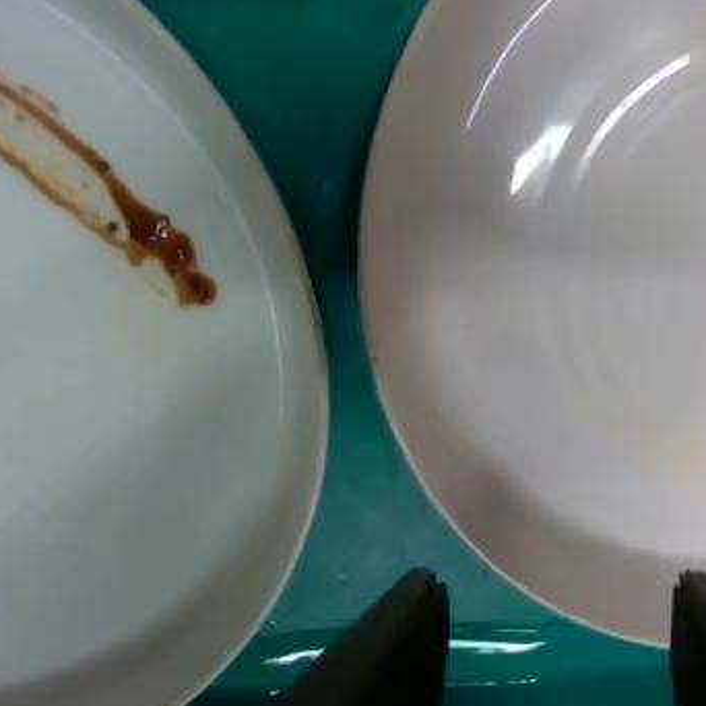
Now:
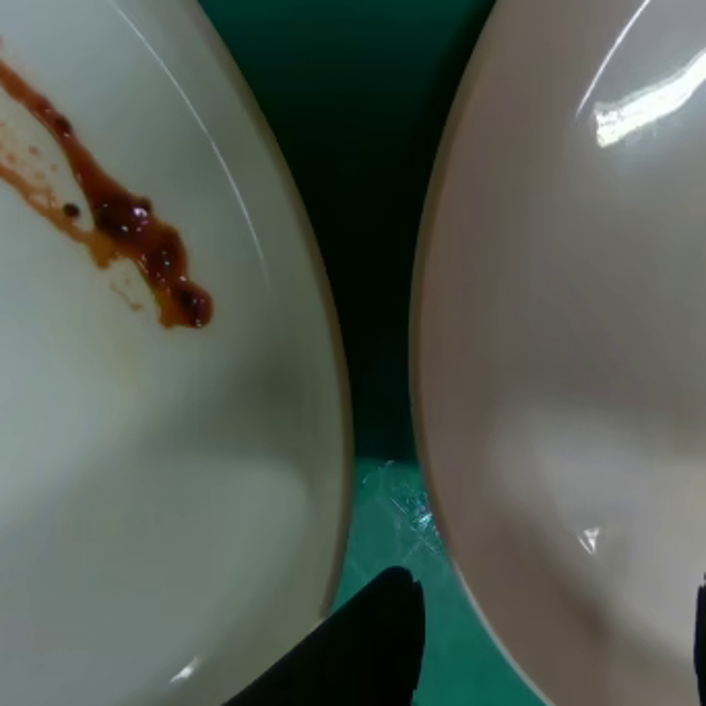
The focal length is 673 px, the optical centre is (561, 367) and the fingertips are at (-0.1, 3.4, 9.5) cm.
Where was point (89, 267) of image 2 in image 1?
[126, 266]
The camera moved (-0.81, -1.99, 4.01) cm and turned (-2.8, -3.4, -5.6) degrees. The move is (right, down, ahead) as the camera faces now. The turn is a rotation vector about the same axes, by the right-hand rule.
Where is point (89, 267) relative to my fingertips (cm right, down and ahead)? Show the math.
Match in image 1: (126, 266)
Lens distortion: small
With the camera's turn undone = (126, 266) rotated by (2.8, 3.4, 5.6) degrees = (190, 197)
Disparity in x = 190 - 89 = 101 px
Pixels from centre = 190 - 561 = -371 px
Depth = (focal length * move right - pixels from centre * move ahead) / disparity = (673 * (-0.81) - (-371) * 4.01) / 101 = (-545.13 - (-1487.71)) / 101 = 942.58 / 101 = 9.3 cm
Right of the camera = (x - centre x) * depth / focal length = (89 - 561) * 9.3 / 673 = -6.5 cm
Down from the camera = (y - centre y) * depth / focal length = (267 - 367) * 9.3 / 673 = -1.4 cm
Offset = (right, down, depth) - fingertips = (-6.5, -1.4, 9.3) - (-0.1, 3.4, 9.5) = (-6.4, -4.8, -0.2) cm
Is that point where the fingertips would close? no
